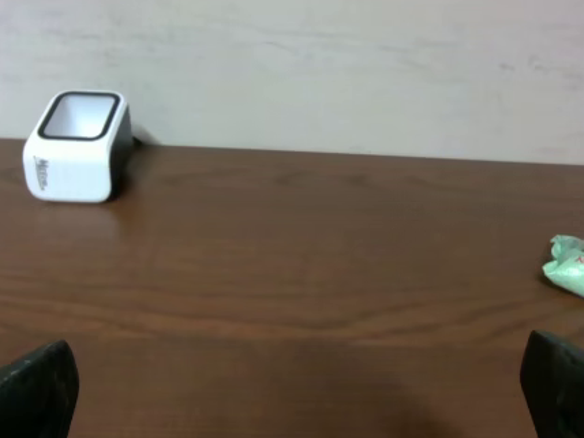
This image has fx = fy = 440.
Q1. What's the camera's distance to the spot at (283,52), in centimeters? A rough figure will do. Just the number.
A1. 54

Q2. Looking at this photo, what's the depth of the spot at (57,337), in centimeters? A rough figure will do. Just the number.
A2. 31

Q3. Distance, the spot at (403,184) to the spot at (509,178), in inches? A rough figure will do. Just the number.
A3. 6

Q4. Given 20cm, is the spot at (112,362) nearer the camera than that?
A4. No

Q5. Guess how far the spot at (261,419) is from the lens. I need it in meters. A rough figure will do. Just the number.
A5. 0.27

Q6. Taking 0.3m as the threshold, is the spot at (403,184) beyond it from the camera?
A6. Yes

